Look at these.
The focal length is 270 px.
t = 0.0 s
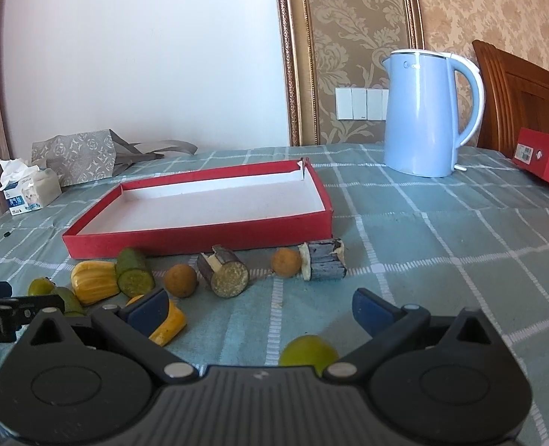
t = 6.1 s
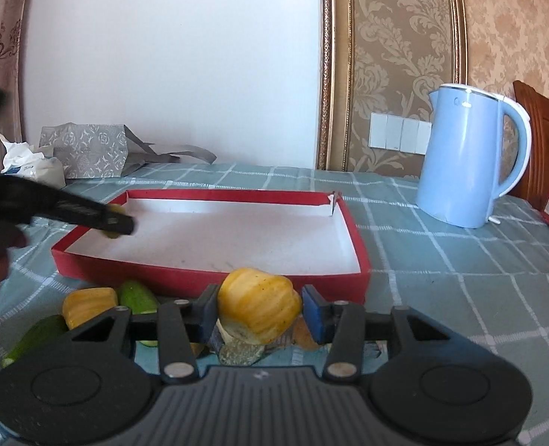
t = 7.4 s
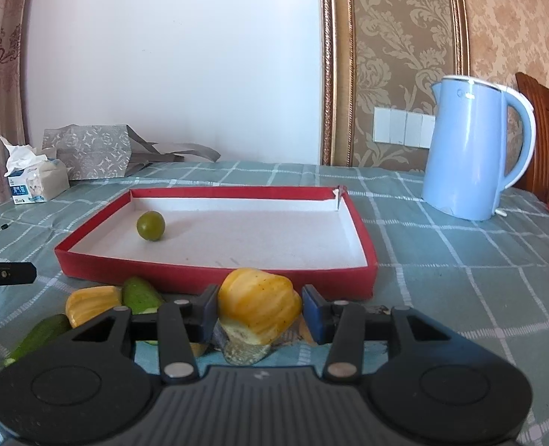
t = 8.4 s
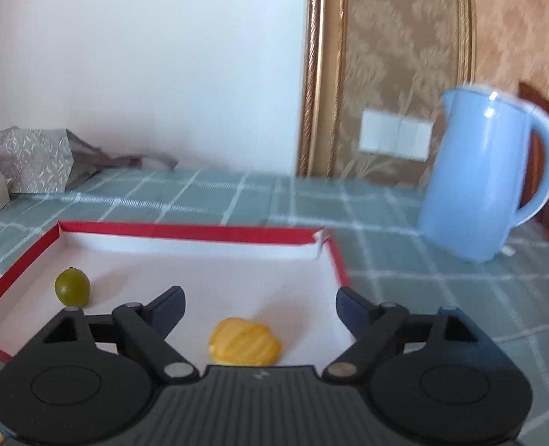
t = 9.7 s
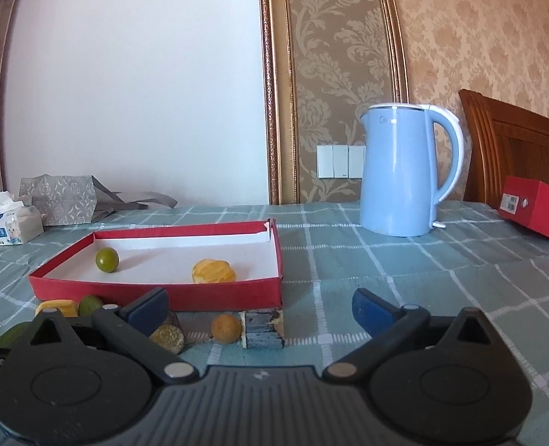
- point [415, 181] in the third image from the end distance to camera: 54.0 cm
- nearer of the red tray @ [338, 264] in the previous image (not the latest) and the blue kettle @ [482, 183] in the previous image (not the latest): the red tray
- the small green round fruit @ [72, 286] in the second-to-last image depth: 18.5 cm
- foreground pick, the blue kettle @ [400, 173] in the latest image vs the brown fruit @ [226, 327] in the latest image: the brown fruit
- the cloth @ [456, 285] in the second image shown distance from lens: 25.7 cm
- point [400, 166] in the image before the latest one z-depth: 59.2 cm
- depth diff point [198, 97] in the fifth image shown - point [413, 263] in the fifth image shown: 43.5 cm
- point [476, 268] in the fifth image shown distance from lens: 31.6 cm
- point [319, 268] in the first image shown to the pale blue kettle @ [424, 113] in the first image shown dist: 38.2 cm
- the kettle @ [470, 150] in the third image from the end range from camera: 35.7 cm
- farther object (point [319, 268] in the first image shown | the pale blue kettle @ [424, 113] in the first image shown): the pale blue kettle @ [424, 113] in the first image shown
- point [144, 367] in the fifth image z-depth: 5.6 cm
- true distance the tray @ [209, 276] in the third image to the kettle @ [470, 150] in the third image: 42.7 cm
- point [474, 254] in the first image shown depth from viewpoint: 24.3 cm
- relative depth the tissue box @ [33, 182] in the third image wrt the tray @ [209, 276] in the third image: 19.7 cm
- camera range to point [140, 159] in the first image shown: 70.2 cm
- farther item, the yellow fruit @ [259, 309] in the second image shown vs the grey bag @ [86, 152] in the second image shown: the grey bag
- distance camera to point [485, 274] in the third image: 25.1 cm
